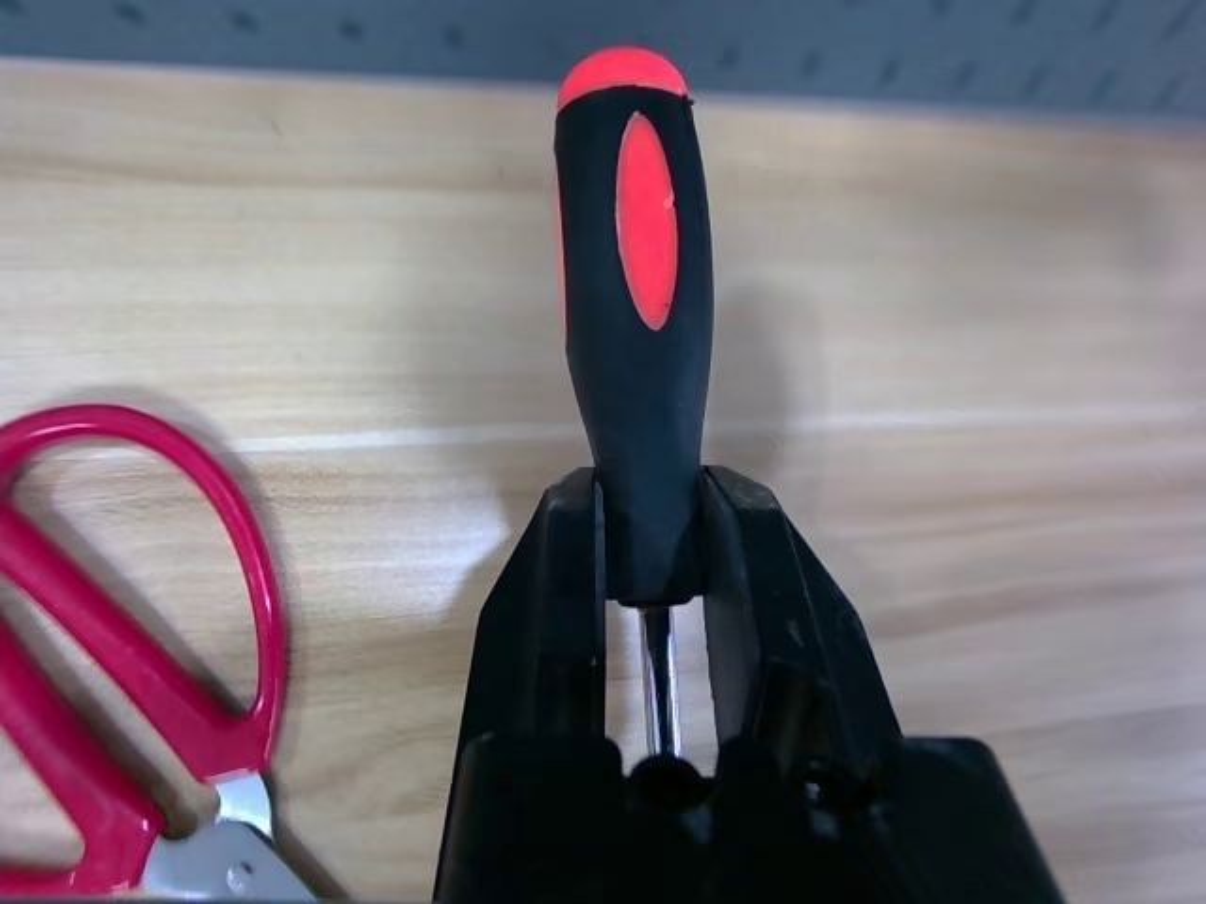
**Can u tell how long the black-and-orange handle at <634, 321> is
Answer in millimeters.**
Roughly 90 mm.

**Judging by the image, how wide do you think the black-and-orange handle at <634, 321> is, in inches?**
Roughly 0.9 in.

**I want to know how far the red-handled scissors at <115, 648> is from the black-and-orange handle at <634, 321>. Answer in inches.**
Roughly 4.8 in.

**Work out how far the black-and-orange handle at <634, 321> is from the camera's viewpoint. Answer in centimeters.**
Roughly 11.7 cm.

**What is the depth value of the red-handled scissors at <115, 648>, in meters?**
Roughly 0.146 m.

